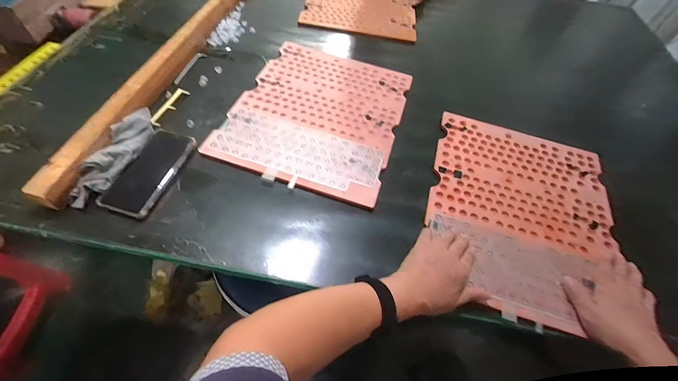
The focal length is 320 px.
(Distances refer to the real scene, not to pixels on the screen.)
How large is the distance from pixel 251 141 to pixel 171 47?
0.898 feet

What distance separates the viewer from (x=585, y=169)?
0.577m

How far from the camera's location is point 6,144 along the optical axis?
0.525m

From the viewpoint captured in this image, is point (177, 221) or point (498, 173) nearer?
point (177, 221)

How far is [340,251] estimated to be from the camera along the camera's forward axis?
48.6 cm

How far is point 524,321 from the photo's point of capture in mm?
433

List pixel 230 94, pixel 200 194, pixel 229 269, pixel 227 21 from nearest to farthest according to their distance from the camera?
pixel 229 269 → pixel 200 194 → pixel 230 94 → pixel 227 21

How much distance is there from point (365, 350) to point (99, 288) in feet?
3.128

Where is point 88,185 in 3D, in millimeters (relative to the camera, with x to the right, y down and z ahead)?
(-372, -8, 478)

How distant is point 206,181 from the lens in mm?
522

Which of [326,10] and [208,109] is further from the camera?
[326,10]

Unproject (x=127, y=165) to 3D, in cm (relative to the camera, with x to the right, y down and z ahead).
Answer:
(-33.6, -4.0, 51.1)

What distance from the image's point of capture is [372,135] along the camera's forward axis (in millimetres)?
615

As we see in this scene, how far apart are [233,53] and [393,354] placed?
79.1 centimetres

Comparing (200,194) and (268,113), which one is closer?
(200,194)

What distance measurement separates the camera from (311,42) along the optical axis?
78.8cm

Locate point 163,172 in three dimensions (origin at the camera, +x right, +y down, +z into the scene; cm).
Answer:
(-28.1, -2.9, 51.7)

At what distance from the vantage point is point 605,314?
1.356 feet

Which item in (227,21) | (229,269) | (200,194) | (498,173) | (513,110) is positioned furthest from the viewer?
(513,110)

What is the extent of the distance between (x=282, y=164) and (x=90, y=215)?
289 millimetres

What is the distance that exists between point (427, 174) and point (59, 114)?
0.677 meters

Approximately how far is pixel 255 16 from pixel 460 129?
1.934 ft

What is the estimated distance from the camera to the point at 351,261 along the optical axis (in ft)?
1.568
